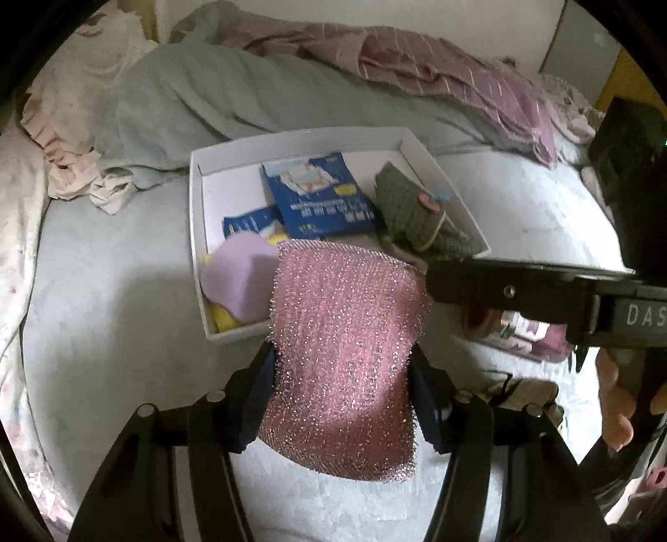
the grey-green blanket seen at (200,91) depth value: 8 inches
the spot at pixel (191,219) depth value: 7 inches
the mauve striped cloth seen at (438,70) z distance from camera: 10 inches
the spot at pixel (306,436) or the white cardboard tray seen at (195,233) farther away: the white cardboard tray seen at (195,233)
estimated depth of the spot at pixel (315,405): 4 inches
sensor-to-spot at pixel (409,74) distance: 10 inches
the spot at pixel (239,185) distance to camera: 10 inches
